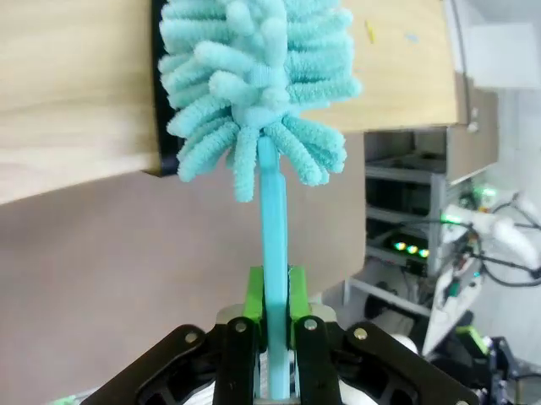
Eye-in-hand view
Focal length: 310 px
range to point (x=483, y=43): 130.5 centimeters
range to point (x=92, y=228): 43.4 centimeters
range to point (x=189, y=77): 10.2 centimeters
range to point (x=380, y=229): 203.1 centimeters
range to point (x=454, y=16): 127.5 centimeters
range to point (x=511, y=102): 211.2 centimeters
